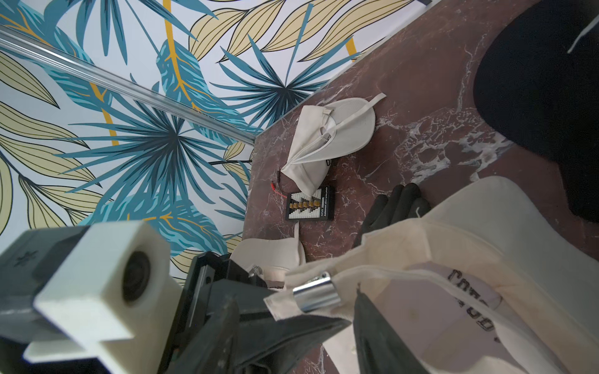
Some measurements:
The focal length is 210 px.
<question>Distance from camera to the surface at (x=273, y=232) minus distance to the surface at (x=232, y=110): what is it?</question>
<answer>About -15.1 centimeters.</answer>
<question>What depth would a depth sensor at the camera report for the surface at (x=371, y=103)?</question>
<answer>Around 40.4 centimeters.</answer>
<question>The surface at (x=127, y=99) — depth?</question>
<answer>Looks like 64.8 centimeters.</answer>
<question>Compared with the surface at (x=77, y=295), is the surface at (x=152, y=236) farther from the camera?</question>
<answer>Yes.</answer>
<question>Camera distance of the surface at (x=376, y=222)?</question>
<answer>33.4 centimeters or so.</answer>
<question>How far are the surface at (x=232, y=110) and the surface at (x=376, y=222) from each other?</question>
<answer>Somewhere around 60.8 centimeters.</answer>
